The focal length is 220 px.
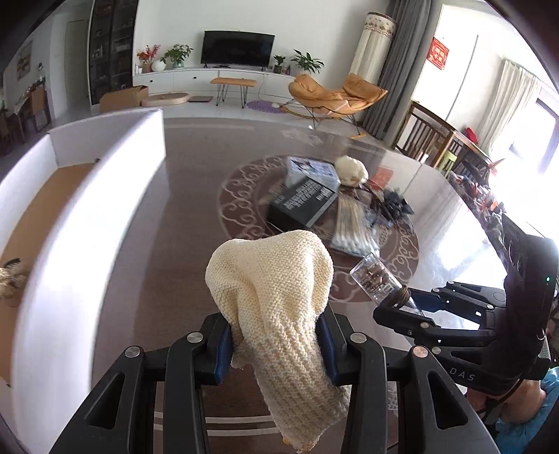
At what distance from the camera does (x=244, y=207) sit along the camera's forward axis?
295 mm

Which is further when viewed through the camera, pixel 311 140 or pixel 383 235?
pixel 311 140

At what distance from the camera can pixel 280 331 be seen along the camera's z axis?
80 millimetres

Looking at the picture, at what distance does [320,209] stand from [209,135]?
0.316m

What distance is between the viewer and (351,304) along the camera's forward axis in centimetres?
23.1

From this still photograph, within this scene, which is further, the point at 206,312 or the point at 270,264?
the point at 206,312

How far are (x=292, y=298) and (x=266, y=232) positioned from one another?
0.627 feet

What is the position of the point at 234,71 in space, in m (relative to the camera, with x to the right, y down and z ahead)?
(-0.458, -2.013, 1.926)

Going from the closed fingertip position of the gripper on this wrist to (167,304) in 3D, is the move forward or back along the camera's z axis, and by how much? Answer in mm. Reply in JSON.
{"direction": "forward", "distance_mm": 61}

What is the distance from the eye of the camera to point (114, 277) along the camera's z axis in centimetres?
19.2

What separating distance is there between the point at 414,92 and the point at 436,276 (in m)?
2.523

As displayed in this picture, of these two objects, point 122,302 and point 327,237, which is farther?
point 327,237

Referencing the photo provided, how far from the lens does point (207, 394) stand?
0.147m

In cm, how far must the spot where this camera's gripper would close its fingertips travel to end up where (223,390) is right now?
10.7

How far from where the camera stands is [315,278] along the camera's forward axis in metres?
0.097

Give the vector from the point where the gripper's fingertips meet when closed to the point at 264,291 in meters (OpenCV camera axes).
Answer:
(-0.004, -0.014, -0.043)

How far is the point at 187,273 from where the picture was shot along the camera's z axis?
8.56 inches

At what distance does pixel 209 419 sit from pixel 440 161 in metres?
2.406

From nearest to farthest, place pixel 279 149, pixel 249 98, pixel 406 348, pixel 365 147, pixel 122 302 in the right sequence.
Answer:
pixel 122 302 < pixel 406 348 < pixel 279 149 < pixel 365 147 < pixel 249 98

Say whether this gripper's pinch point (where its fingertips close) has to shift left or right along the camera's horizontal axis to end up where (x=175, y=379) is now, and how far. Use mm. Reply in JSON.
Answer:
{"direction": "left", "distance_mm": 31}

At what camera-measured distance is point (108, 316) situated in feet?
0.541

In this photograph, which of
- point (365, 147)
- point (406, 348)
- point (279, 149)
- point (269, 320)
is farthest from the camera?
point (365, 147)

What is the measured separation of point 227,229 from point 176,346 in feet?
0.667

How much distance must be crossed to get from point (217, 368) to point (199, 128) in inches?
20.23

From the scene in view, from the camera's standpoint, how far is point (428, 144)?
65.70 inches

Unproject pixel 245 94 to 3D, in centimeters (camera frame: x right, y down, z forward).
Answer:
(-32.7, -168.9, 202.1)

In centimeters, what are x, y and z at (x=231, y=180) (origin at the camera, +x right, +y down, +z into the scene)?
(-6.8, -9.8, 32.9)
